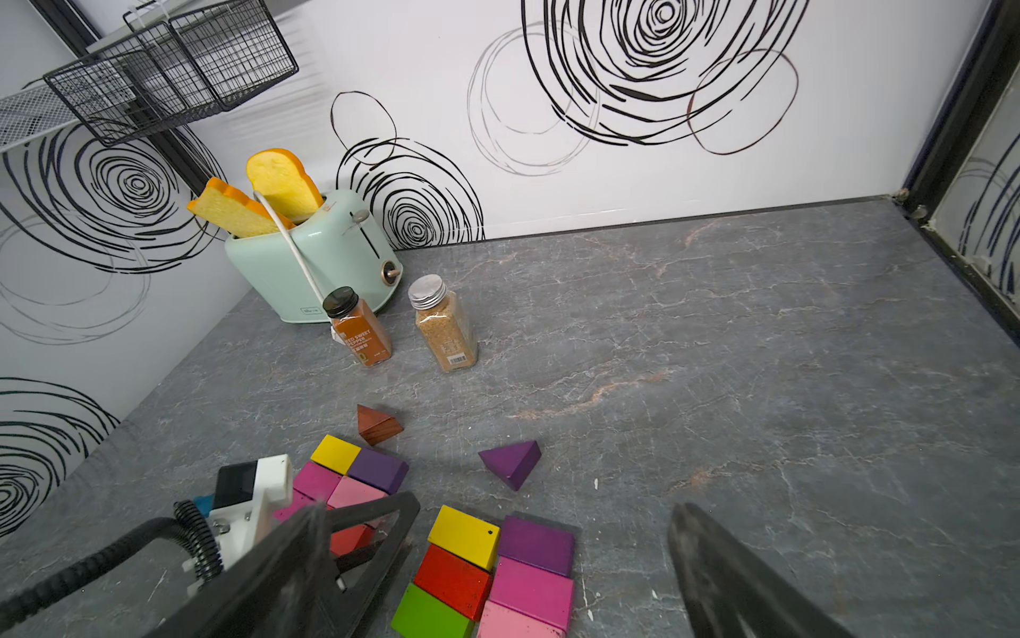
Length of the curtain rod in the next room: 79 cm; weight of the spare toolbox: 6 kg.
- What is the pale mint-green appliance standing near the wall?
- A toaster
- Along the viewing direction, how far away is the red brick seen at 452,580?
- around 29.0 centimetres
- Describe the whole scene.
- A grey, stone-patterned countertop holds colourful blocks and two small pyramid-like shapes near the gripper. Behind them are two jars and a mint-green toaster with yellow toast-shaped slices sticking out. The white walls are decorated with black swirling circles, and a wire basket hangs at the upper left.
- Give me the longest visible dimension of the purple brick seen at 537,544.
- around 6.1 centimetres
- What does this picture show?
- A robot gripper's view of a dark grey countertop with colourful blocks in front, and a toaster and two seasoning jars farther back.
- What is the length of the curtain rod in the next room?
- 79 cm
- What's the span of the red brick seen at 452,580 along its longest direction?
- around 6.1 centimetres
